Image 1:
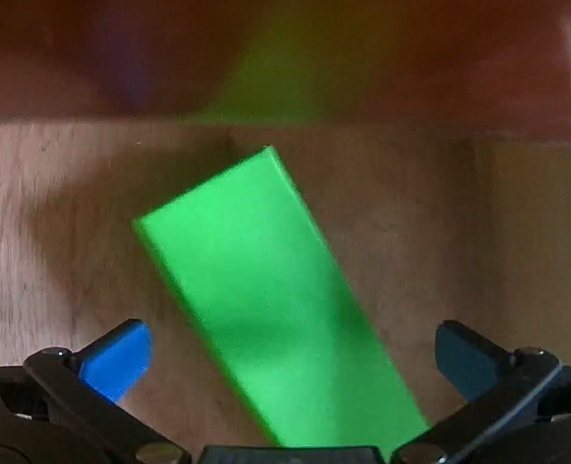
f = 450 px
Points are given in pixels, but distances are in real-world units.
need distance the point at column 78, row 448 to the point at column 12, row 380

0.037 m.

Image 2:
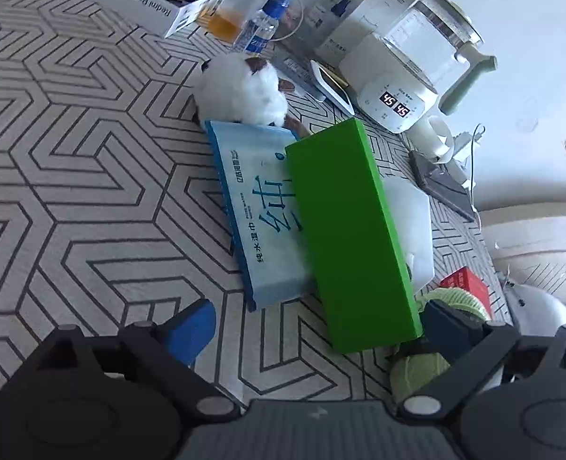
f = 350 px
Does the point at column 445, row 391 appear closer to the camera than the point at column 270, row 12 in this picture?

Yes.

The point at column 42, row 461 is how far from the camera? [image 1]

0.055 m.

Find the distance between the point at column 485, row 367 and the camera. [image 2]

0.070 m.

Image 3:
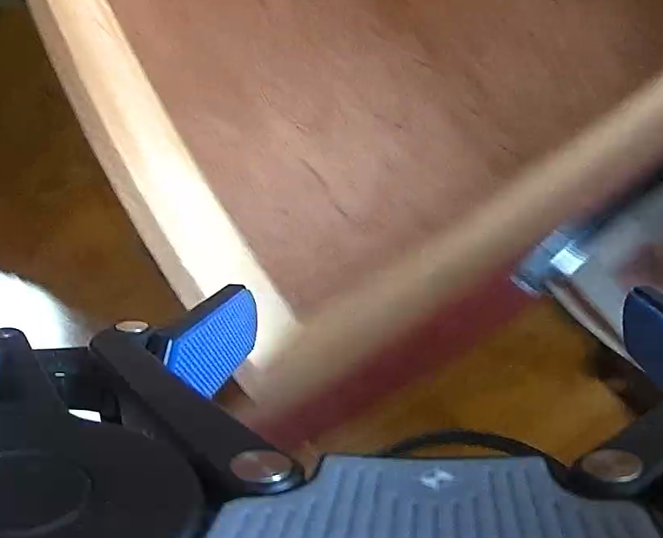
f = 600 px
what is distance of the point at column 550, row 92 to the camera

0.283 m.

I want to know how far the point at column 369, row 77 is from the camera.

0.295 m.

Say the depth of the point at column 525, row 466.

0.067 m.

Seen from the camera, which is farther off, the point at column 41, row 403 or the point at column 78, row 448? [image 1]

The point at column 41, row 403.

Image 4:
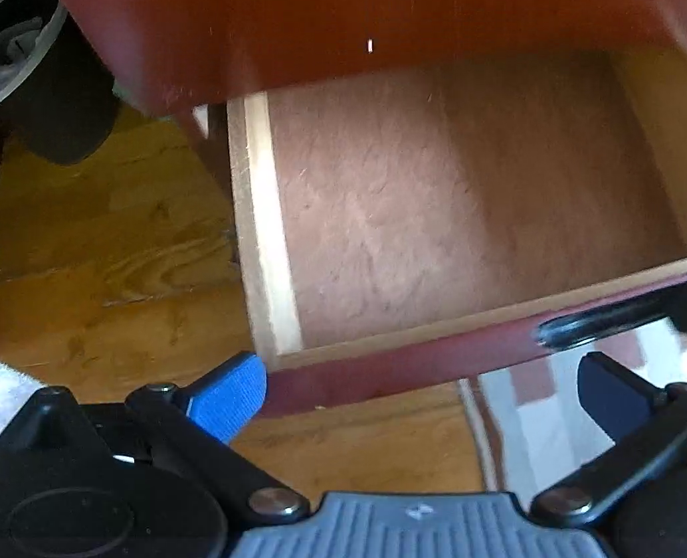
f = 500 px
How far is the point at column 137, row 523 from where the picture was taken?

0.063 m.

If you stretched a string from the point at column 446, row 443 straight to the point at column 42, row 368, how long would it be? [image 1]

0.086 m.

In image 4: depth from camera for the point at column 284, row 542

0.063 m.

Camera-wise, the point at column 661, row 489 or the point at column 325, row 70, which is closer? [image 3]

The point at column 661, row 489.

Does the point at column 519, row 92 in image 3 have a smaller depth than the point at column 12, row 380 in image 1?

No.

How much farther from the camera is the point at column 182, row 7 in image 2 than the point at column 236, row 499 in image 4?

0.276 m.

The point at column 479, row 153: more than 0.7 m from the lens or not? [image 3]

No.

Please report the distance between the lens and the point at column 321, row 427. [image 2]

0.057 m.

